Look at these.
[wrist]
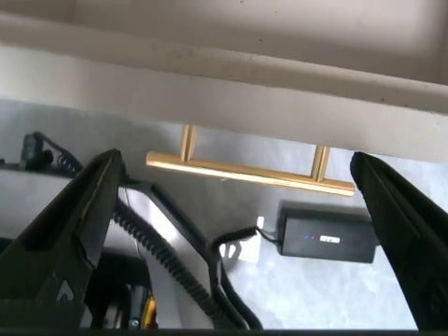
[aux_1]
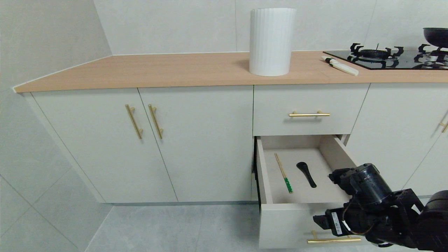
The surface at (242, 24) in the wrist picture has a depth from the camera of 27 cm.
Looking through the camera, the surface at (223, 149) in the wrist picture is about 67 cm away.
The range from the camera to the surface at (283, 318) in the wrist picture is 74 cm.
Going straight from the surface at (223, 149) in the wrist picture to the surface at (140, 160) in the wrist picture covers 19 cm.
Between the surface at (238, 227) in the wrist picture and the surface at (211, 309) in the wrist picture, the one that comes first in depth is the surface at (211, 309) in the wrist picture.
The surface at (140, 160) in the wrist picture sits 67 cm from the camera.
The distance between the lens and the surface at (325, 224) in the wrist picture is 68 cm.
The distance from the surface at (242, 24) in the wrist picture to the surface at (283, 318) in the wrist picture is 69 cm.
